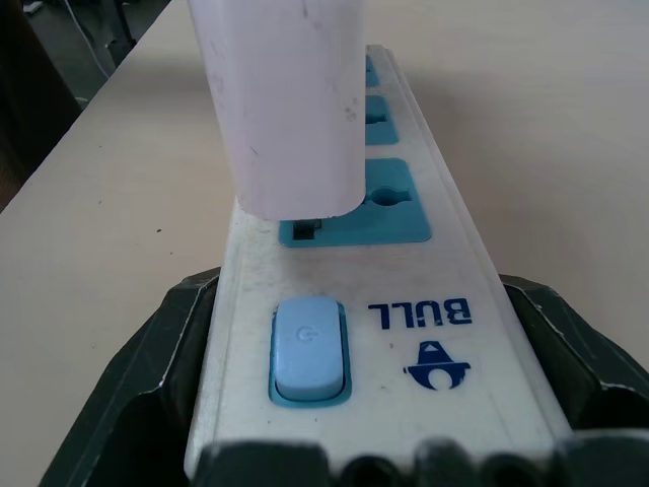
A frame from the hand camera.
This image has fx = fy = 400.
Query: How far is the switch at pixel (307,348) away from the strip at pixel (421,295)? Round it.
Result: 1 in
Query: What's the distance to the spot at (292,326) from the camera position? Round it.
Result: 3 in
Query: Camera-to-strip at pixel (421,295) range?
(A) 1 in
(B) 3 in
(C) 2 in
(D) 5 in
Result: B
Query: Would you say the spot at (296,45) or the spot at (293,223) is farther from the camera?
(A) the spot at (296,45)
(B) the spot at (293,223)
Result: B
